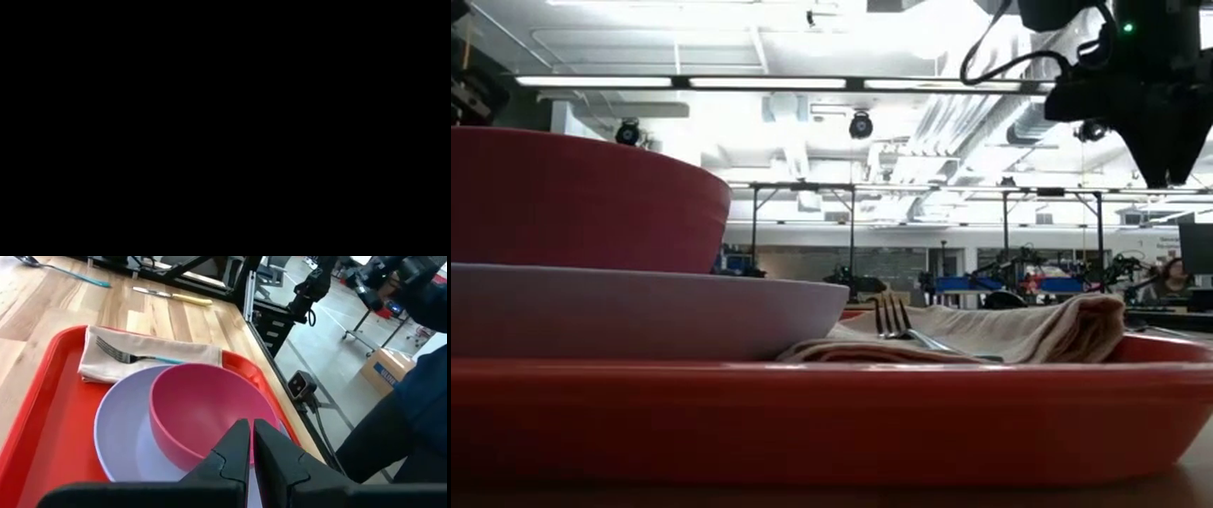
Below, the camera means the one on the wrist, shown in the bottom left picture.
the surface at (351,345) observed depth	350.0 cm.
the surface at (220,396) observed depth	35.7 cm.
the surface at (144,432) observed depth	32.4 cm.
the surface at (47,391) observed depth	31.7 cm.
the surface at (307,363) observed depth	254.4 cm.
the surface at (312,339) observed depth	314.7 cm.
